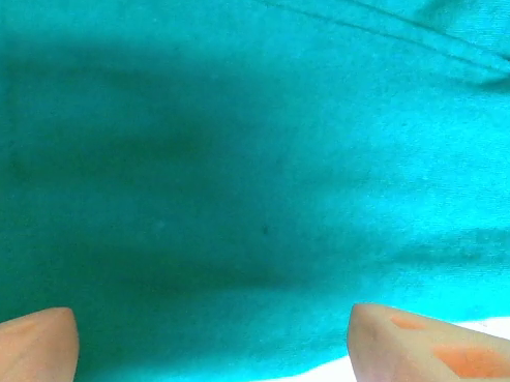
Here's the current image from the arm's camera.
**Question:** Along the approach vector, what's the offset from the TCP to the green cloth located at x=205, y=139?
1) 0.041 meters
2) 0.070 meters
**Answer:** 1

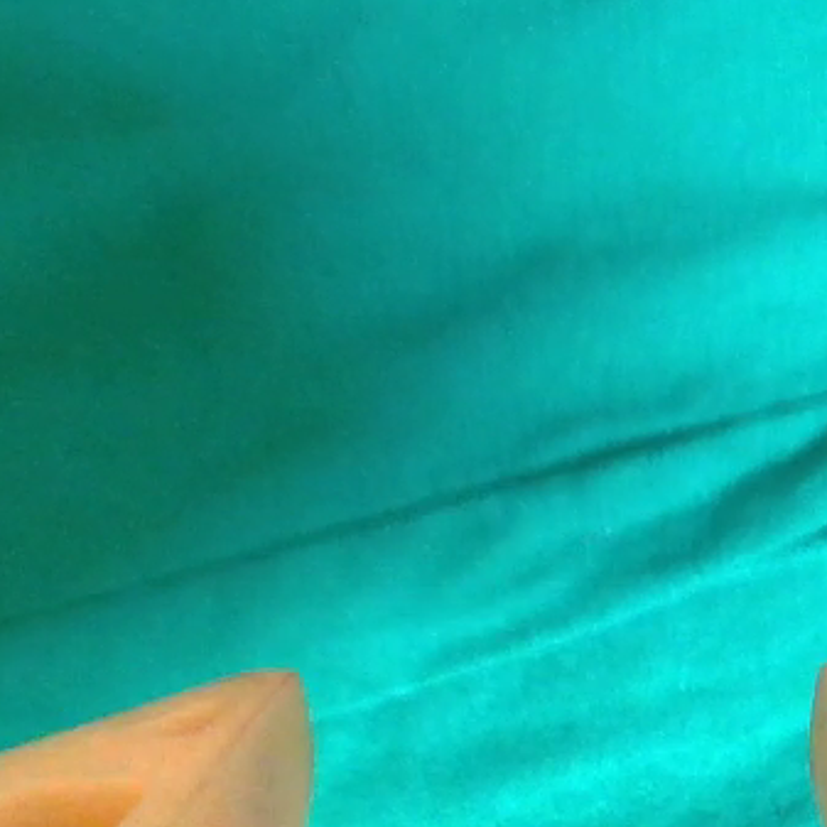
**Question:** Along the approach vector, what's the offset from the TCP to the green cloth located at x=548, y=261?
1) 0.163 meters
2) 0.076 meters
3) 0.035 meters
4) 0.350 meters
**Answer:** 2

